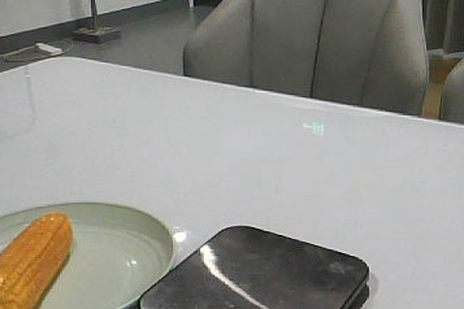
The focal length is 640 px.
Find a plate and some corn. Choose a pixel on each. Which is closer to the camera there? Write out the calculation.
Plate: pixel (121, 248), depth: about 57.8 cm
Corn: pixel (9, 290), depth: about 46.8 cm
Compare the depths: 46.8 < 57.8
Closer to the camera: corn
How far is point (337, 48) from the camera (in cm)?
124.5
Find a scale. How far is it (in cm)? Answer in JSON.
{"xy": [248, 274], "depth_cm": 48.9}
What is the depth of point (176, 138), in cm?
84.3
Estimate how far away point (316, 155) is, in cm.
79.6
